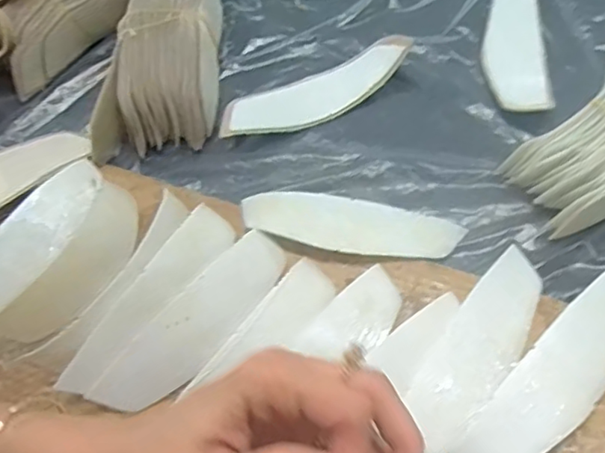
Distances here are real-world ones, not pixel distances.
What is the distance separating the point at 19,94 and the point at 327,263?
0.328 metres

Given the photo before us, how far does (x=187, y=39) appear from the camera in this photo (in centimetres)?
49.5

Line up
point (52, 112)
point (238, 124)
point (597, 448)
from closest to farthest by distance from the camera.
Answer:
point (597, 448)
point (238, 124)
point (52, 112)

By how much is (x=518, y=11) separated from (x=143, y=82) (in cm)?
32.5

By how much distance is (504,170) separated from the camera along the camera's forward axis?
427 mm

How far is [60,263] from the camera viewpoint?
40.5cm

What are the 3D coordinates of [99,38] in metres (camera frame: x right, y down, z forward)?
(-0.186, -0.174, 0.574)

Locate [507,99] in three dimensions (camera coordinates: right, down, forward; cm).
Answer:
(16.0, -9.9, 45.9)

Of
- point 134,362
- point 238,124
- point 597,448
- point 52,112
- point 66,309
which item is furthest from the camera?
point 52,112

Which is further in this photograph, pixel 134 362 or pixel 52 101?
pixel 52 101

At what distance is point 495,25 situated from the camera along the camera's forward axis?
519mm

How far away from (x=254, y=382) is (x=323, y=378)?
1.04 inches

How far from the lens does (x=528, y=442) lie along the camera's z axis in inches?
12.86

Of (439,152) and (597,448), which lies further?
(439,152)

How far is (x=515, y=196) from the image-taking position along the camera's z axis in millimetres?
428

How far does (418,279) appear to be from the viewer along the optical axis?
0.403m

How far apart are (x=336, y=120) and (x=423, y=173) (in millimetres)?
88

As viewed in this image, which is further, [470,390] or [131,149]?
[131,149]

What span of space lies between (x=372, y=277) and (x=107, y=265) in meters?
0.179

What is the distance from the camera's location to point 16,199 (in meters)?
0.462

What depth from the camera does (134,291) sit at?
38.9 cm

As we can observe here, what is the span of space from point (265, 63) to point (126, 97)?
0.128 metres

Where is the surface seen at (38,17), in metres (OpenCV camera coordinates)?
(-0.229, -0.183, 0.548)
